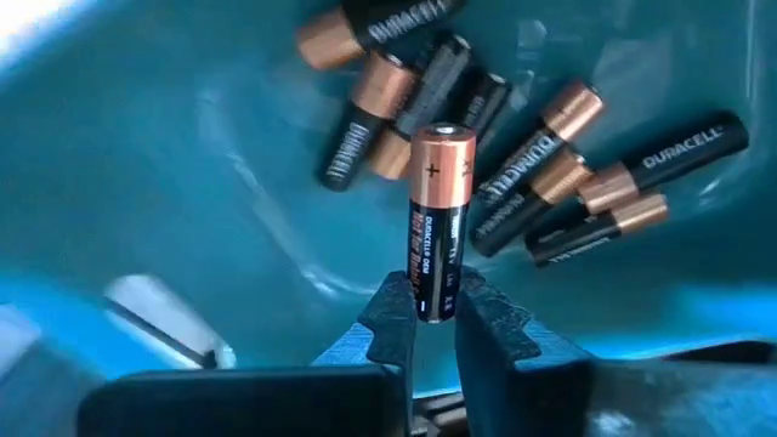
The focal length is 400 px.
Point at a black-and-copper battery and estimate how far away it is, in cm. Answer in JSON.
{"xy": [443, 141], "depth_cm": 7.9}
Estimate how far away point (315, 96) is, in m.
0.138
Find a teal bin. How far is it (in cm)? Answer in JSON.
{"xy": [171, 111], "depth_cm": 14.7}
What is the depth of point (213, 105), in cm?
14.4
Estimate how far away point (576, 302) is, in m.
0.152
